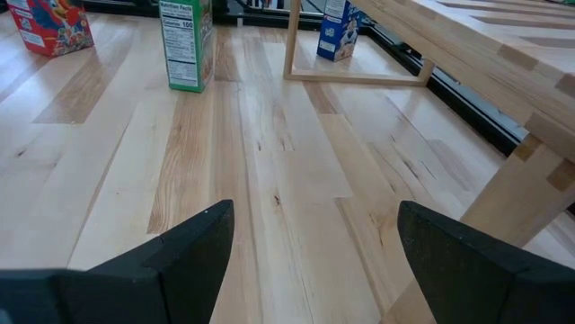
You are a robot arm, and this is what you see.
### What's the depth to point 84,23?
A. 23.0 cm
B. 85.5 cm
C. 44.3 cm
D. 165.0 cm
C

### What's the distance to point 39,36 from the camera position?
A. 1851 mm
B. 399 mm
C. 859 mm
B

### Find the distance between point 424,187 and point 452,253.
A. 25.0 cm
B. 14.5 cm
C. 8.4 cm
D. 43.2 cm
A

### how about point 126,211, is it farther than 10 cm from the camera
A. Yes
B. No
A

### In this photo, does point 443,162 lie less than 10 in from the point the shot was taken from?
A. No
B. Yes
A

